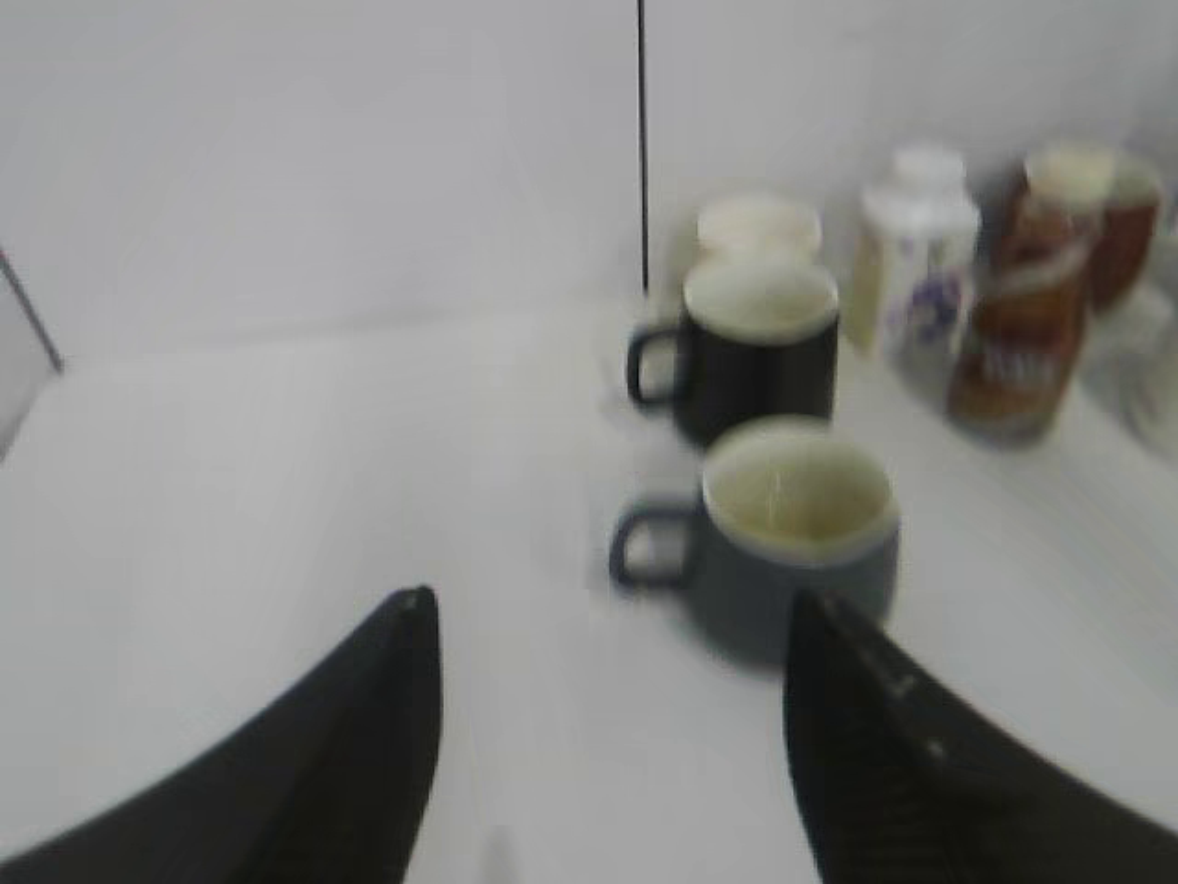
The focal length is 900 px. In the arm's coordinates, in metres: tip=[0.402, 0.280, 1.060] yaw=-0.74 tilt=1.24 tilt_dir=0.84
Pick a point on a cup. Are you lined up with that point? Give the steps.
Cup: at (755, 336)
Spot straight below the gripper: below the image
Error right in the image ≈ 0.073 m
Error up in the image ≈ 0.298 m
Image right, in the arm's axes = (cos(yaw), sin(yaw)) = (cos(-0.74), sin(-0.74)) = (0.738, -0.674)
Image up, in the arm's axes = (-sin(yaw), cos(yaw)) = (0.674, 0.738)
Move = error right × image right + error up × image up = 0.073 × (0.738, -0.674) + 0.298 × (0.674, 0.738) = (0.255, 0.171) m
New position = tip + move = (0.402, 0.280) + (0.255, 0.171) = (0.657, 0.451) m
Length of the move = √(0.255² + 0.171²) = 0.307 m
Lined up (within 0.02 m)? 0.307 ≥ 0.02, so no
